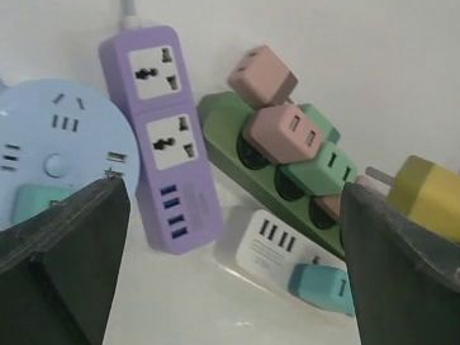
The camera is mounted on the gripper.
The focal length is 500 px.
Q: Keeping the yellow plug @ 434,195 visible while masking the green power strip @ 224,113, from which side of the image should a card slide in: right or left?
A: left
Q: If the gripper ignored the item closer to the image's bottom edge, which of the white power strip @ 261,249 or the yellow plug @ 434,195 would it pick?
A: the yellow plug
Q: Suppose the white power strip @ 261,249 is moved to where the yellow plug @ 434,195 now sits. Which way does it go in the image, right or left?
A: right
Q: If this photo were converted to a disparity image with closer points shown lighter, which would be lighter, the yellow plug @ 434,195 or the white power strip @ 261,249?
A: the yellow plug
Q: Which has less clearance from the photo's top edge, the green power strip @ 224,113 or the yellow plug @ 434,195?
A: the green power strip
Q: With two side-by-side cameras at this spot, which would have the smaller pixel offset between views: the yellow plug @ 434,195 or the white power strip @ 261,249?
A: the white power strip
